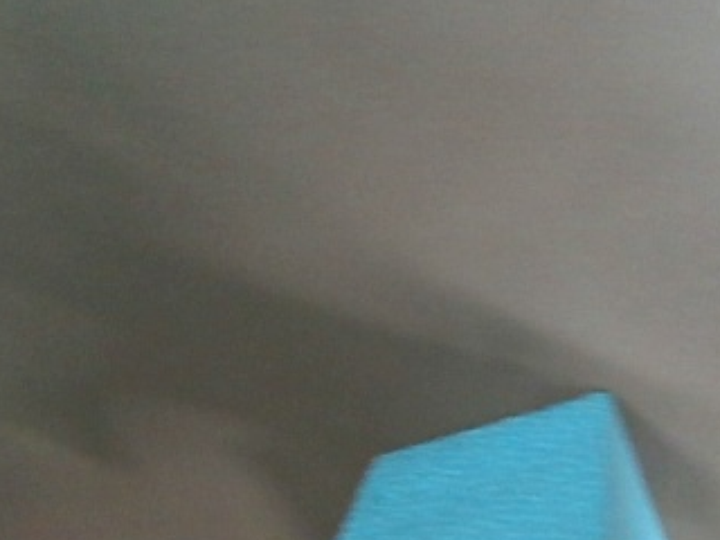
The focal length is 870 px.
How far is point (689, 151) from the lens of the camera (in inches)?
6.39

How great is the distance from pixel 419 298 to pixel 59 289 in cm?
8.5

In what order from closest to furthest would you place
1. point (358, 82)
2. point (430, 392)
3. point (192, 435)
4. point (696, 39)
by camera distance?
point (696, 39) → point (358, 82) → point (430, 392) → point (192, 435)

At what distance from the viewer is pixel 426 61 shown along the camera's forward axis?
171 millimetres

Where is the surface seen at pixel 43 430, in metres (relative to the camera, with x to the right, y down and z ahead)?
(-0.079, 0.041, 0.231)

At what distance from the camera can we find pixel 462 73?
0.170m

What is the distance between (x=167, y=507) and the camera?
0.229m

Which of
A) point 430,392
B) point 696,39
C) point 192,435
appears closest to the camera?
point 696,39

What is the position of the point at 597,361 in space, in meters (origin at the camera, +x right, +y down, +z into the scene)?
(0.051, 0.020, 0.182)

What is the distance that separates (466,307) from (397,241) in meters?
0.020

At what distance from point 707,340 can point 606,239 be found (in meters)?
0.031

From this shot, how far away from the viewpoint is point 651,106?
0.162 meters

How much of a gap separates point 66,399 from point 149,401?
2.2cm

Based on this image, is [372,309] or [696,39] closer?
[696,39]

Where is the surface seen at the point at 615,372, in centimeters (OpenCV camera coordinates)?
(5.5, 2.2, 18.2)

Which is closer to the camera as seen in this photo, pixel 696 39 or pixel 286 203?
pixel 696 39

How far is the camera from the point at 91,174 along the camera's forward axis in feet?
0.656

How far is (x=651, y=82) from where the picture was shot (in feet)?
0.525

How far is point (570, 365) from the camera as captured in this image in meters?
0.185

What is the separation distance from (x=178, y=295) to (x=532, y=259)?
81 mm

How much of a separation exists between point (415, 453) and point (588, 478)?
0.171 ft

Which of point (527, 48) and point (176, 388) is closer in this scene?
point (527, 48)

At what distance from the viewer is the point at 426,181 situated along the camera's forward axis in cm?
17.9
